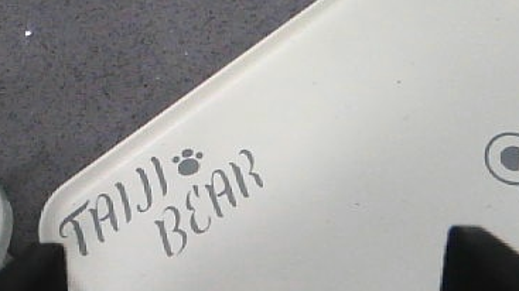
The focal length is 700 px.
| the tray @ [253, 243] distance from viewpoint | 44.5 cm |
| the tray @ [253, 243] side-to-side offset | right by 0.6 cm |
